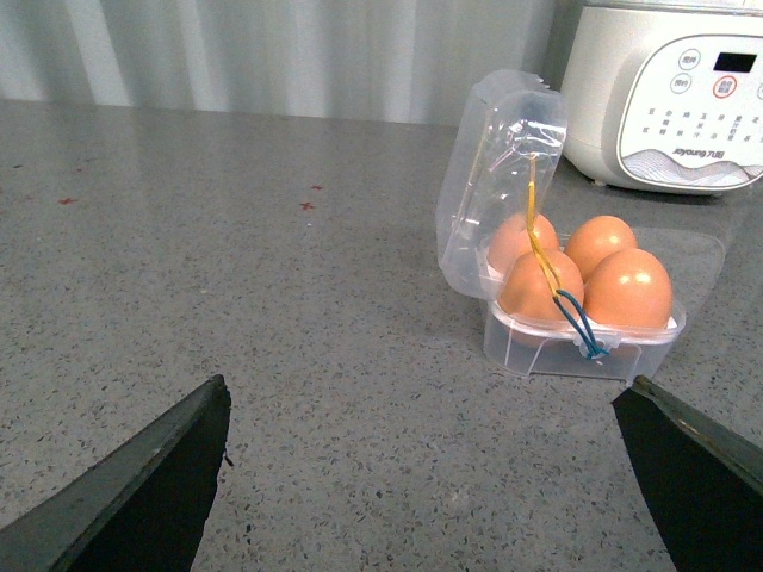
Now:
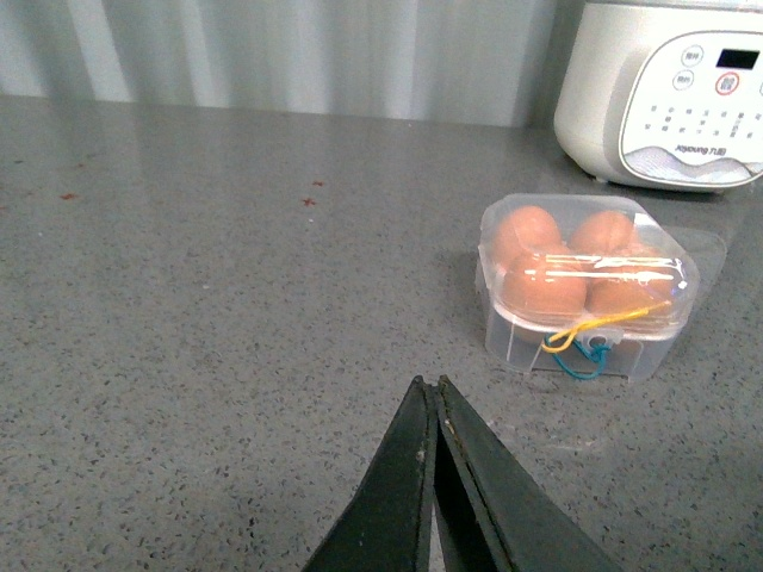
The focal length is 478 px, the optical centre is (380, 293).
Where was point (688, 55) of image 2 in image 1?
[685, 58]
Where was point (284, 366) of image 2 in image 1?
[282, 371]
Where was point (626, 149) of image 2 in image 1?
[624, 152]
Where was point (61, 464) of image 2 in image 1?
[57, 470]
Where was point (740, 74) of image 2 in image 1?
[738, 77]
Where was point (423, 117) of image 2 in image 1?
[422, 120]
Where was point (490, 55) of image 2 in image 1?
[488, 58]
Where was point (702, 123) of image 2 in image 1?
[700, 126]
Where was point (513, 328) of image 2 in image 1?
[511, 332]
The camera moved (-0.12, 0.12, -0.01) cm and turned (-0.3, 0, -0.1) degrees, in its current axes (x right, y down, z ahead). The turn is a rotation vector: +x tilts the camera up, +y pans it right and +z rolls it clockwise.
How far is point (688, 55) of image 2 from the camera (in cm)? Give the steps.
Match in image 1: (685, 58)
Lens distortion: small
Corrected for the turn = (685, 58) rotated by (0.3, 0, 0.1) degrees = (686, 55)
Parallax in x = 686 − 688 = -2 px, too small to triangulate
Depth ≈ 40.3 cm
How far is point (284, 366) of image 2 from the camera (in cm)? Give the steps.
Match in image 1: (282, 371)
Lens distortion: small
Corrected for the turn = (282, 371) rotated by (0.3, 0, 0.1) degrees = (282, 368)
Parallax in x = 282 − 284 = -2 px, too small to triangulate
Depth ≈ 24.3 cm
